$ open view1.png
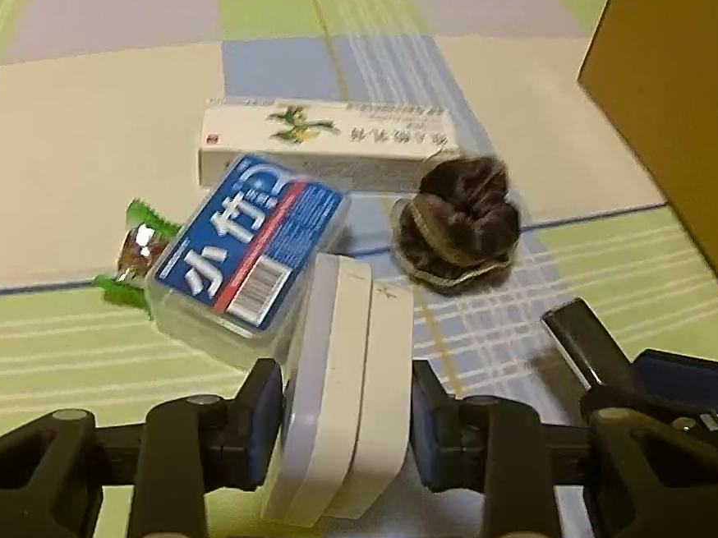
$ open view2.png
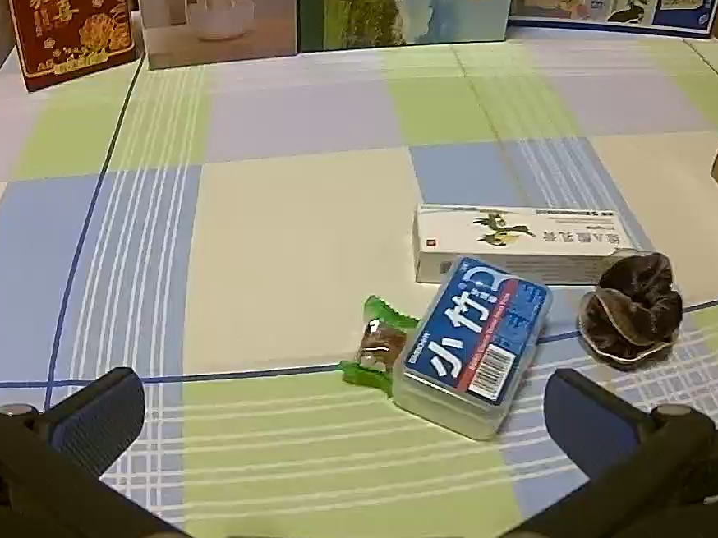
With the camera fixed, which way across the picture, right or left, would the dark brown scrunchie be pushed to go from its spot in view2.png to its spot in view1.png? left
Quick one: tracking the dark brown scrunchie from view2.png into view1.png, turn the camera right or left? left
